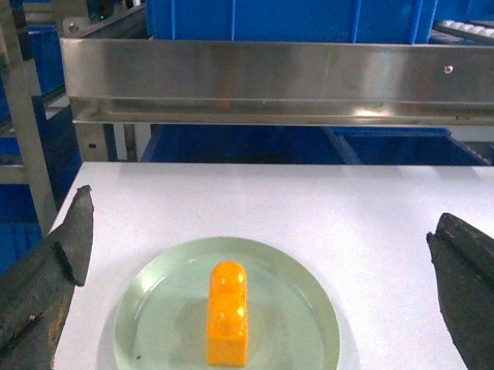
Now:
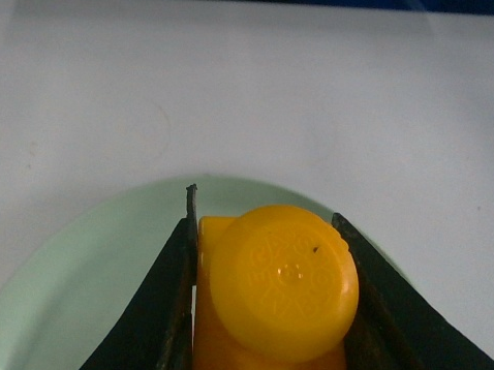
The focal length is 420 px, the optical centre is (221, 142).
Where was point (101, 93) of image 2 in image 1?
[168, 208]
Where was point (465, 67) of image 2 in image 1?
[362, 191]
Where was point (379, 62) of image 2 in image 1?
[313, 190]
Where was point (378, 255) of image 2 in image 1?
on the gripper
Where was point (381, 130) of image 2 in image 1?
[312, 222]
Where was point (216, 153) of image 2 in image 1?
[226, 233]
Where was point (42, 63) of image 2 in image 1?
[137, 195]
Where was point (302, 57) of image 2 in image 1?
[271, 189]
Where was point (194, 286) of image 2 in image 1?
on the gripper
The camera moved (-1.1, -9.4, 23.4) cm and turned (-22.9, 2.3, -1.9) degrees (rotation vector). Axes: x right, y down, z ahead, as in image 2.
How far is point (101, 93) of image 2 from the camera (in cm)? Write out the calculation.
Same point in image 1: (168, 208)
Lens distortion: small
Without the rotation = (168, 208) rotated by (22.9, -2.3, 1.9) degrees = (150, 35)
Shift in y = 35 - 93 = -58 px
Pixels from centre = 35 - 142 = -107 px
Depth = (focal length × move down - pixels from centre × move ahead) / shift = (420 × (-9.4) - (-107) × 23.4) / (-58) = (-3948 - (-2503.8)) / (-58) = -1444.2 / (-58) = 24.9 cm
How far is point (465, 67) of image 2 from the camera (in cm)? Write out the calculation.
Same point in image 1: (362, 191)
Lens distortion: small
Without the rotation = (362, 191) rotated by (22.9, -2.3, 1.9) degrees = (349, 25)
Shift in x = 349 - 465 = -116 px
Pixels from centre = 349 - 221 = 128 px
Depth = (focal length × move right - pixels from centre × move ahead) / shift = (420 × (-1.1) - 128 × 23.4) / (-116) = (-462 - 2995.2) / (-116) = -3457.2 / (-116) = 29.8 cm
